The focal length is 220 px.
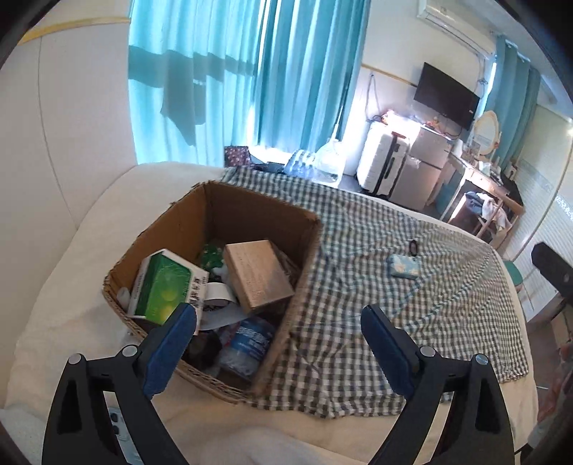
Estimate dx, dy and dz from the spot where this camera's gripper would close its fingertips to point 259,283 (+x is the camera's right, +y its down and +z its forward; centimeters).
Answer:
(-2.6, 2.1, 18.1)

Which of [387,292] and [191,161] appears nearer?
[387,292]

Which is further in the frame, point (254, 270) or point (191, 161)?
point (191, 161)

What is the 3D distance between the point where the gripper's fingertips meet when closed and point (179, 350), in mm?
66

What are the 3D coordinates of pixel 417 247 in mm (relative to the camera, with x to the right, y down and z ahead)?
(383, 7, 520)

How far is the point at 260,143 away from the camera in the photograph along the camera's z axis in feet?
7.134

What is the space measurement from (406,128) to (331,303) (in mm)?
1811

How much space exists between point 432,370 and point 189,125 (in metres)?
1.186

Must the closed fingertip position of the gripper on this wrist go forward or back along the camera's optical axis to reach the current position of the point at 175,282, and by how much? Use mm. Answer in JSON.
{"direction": "forward", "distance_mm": 121}

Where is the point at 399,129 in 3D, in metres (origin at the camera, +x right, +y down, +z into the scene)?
(1.023, -0.973, 1.466)

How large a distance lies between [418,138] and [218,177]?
5.502 feet

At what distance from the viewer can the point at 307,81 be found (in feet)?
5.426

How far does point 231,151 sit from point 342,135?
1091 millimetres

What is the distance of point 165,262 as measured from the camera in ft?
0.815

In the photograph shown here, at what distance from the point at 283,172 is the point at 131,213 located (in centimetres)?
148.1

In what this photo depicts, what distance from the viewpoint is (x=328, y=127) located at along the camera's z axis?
75.85 inches

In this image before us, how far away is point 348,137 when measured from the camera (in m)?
1.921

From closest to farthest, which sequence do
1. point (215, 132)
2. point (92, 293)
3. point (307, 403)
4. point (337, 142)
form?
1. point (307, 403)
2. point (92, 293)
3. point (215, 132)
4. point (337, 142)

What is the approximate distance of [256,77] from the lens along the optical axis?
5.386 ft

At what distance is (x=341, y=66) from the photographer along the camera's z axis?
146.8cm

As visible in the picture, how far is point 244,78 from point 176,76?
1.068m

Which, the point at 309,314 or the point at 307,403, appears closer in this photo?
the point at 307,403

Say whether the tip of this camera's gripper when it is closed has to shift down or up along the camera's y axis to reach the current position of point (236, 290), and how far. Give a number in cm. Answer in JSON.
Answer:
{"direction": "down", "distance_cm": 3.2}

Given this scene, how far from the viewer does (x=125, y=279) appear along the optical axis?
0.253 metres

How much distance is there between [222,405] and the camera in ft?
0.853

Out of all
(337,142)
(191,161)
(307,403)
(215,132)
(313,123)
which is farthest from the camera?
(313,123)

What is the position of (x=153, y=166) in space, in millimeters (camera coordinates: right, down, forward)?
(-428, -270, 640)
